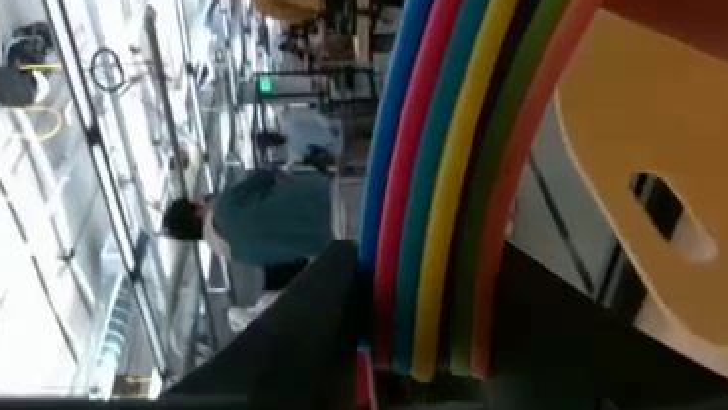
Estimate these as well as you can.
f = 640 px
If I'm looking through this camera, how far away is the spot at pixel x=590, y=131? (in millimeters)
256
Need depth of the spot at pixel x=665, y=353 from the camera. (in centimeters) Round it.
7
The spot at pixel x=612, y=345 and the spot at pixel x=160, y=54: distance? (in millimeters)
4711
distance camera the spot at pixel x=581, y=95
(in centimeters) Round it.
26
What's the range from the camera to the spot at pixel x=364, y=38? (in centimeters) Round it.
248
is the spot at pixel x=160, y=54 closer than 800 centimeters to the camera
yes
